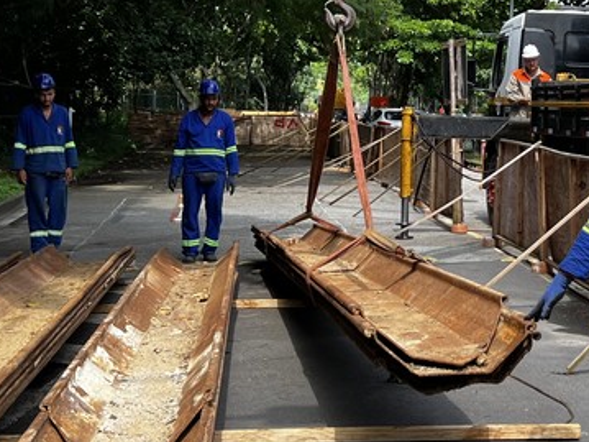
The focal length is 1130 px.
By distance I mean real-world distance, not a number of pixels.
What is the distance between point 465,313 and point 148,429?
1994 mm

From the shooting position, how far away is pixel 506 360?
198 inches

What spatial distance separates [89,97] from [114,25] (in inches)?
180

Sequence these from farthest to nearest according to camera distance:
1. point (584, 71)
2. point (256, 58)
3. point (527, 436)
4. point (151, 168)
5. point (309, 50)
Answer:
point (256, 58) > point (309, 50) > point (151, 168) > point (584, 71) > point (527, 436)

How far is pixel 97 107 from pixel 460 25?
13.1 meters

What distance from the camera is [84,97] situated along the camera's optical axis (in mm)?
35048

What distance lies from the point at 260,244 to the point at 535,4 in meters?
22.3

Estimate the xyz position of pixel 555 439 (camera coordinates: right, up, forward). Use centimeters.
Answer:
(143, -120, 605)

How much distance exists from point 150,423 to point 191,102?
120ft

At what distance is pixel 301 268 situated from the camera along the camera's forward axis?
8.57 metres

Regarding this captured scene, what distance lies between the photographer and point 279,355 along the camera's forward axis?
8403 millimetres

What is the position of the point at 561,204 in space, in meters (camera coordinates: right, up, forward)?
(2.77, 0.18, 11.50)

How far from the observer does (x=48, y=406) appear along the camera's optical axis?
5262mm

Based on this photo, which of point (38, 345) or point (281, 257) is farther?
point (281, 257)

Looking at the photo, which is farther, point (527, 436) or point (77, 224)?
point (77, 224)

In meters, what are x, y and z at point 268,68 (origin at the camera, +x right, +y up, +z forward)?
(-1.17, 7.32, 55.30)

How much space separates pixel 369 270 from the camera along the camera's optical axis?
894cm

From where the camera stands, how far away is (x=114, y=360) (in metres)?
6.92

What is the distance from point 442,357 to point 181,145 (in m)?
6.95

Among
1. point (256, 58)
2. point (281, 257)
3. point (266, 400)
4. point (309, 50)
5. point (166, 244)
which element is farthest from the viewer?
point (256, 58)

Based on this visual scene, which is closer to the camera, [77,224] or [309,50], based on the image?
[77,224]

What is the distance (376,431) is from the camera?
6164mm

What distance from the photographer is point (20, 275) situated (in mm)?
9894
